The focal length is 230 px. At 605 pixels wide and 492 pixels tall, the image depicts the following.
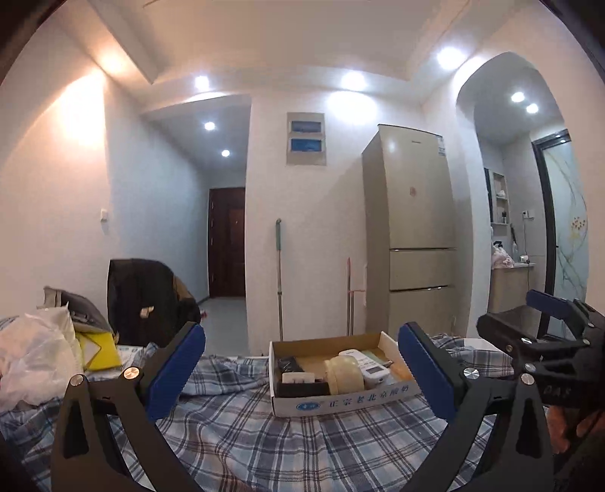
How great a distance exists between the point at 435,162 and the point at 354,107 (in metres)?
0.952

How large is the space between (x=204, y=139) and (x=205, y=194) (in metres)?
1.533

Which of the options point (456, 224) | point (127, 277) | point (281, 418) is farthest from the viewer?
point (456, 224)

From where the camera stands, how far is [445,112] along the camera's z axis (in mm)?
1467

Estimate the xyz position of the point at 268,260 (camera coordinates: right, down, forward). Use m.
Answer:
(-0.250, 0.037, 1.729)

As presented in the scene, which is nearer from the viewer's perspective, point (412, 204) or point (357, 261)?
point (412, 204)

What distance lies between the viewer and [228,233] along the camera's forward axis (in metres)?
4.218

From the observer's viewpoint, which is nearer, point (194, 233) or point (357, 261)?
point (357, 261)

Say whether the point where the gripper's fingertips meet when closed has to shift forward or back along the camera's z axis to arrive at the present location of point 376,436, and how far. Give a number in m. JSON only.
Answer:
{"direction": "forward", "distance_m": 0.078}

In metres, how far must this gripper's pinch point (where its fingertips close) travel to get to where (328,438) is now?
0.207

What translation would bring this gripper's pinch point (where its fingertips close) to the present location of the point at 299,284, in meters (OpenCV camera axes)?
(-0.018, 0.181, 1.607)

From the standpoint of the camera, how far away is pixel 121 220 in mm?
1670

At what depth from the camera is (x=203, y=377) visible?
0.318 m

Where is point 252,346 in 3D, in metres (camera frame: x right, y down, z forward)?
(-0.393, 0.721, 1.729)

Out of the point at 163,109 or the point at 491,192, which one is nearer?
the point at 163,109

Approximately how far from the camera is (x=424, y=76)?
1353mm

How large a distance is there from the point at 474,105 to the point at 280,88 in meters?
1.764

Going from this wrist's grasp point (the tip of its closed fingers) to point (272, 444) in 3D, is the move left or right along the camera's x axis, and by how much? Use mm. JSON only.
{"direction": "left", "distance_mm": 35}

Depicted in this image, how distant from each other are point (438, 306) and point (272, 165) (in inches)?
62.66

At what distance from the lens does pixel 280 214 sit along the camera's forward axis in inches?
68.27

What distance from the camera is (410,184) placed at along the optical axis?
128.1 centimetres

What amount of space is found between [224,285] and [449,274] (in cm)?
383.5

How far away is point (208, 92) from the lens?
5.501ft

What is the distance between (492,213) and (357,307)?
1951 mm

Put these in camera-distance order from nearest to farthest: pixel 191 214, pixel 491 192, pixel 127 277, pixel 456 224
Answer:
pixel 127 277 → pixel 456 224 → pixel 491 192 → pixel 191 214

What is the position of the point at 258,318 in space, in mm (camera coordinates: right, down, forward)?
(-339, 484, 1727)

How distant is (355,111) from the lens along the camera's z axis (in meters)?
1.755
